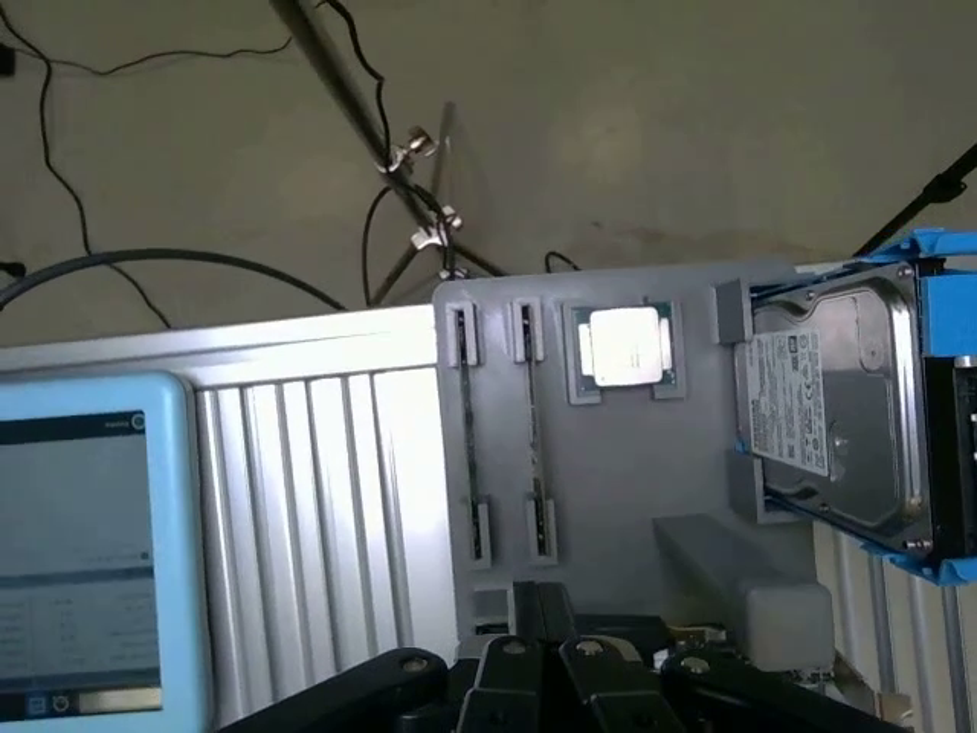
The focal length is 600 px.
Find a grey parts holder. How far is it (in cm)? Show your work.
Location: (626, 458)
Endpoints: (446, 459), (735, 440)
Size in pixels = √((735 − 446)² + (459 − 440)²) = 290 px
Physical size ≈ 16.5 cm
Depth = focal length × physical size / size in pixels = 600 × 16.5 / 290 = 34.1 cm
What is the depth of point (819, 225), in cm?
117.3
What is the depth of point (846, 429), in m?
0.228
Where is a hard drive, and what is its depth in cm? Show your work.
Location: (829, 370)
Endpoints: (824, 281), (838, 525)
Size in pixels = √((838 − 824)² + (525 − 281)²) = 244 px
Physical size ≈ 10.0 cm
Depth = focal length × physical size / size in pixels = 600 × 10.0 / 244 = 24.6 cm
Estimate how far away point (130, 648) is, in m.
0.325
